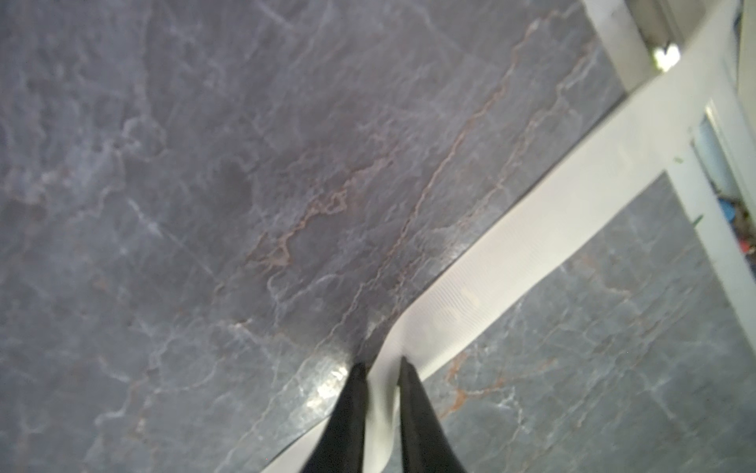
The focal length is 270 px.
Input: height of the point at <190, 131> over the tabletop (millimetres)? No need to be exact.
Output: About 0 millimeters.
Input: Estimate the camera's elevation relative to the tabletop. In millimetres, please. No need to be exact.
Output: About 76 millimeters.
